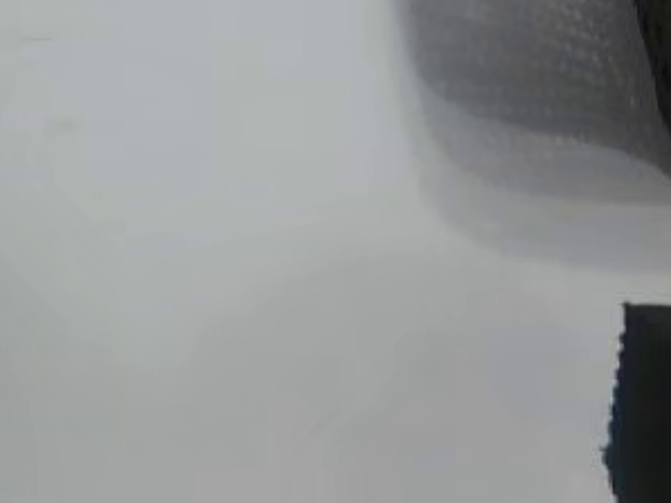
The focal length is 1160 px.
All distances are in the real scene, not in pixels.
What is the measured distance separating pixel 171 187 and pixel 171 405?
0.083 meters

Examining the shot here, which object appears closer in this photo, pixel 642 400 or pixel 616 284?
pixel 642 400

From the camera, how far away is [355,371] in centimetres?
38.7

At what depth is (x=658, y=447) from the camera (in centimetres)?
11.7

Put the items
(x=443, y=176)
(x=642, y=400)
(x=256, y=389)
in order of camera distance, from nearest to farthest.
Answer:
1. (x=642, y=400)
2. (x=256, y=389)
3. (x=443, y=176)

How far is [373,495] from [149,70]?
0.599ft

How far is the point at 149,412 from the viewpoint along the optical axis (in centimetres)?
37.2

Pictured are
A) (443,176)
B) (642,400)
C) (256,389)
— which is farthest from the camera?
(443,176)

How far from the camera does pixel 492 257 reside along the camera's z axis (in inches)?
16.41

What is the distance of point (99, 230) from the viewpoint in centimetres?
40.3

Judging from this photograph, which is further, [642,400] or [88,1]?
[88,1]

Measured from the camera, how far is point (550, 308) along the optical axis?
0.409 m

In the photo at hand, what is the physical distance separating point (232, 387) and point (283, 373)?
1.8 cm

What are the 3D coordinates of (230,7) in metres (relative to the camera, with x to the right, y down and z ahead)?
(-0.043, -0.099, 0.465)

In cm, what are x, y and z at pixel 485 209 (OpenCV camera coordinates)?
(5.5, -1.5, 42.7)

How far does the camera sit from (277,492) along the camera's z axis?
36.4 cm

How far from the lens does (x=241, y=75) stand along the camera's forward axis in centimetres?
44.7

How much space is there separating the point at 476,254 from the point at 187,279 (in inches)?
4.05

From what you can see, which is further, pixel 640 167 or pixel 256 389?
pixel 640 167

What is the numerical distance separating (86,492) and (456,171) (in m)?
0.176

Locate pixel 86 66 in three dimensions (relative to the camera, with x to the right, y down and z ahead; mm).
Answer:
(-96, -71, 440)

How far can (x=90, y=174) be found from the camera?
1.362 ft
